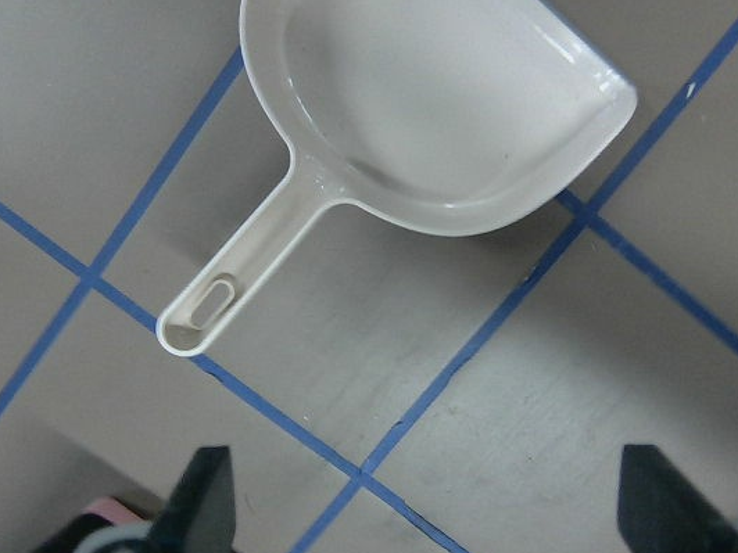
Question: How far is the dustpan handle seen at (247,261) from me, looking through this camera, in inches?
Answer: 14.5 in

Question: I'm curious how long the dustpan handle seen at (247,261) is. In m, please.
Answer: 0.135 m

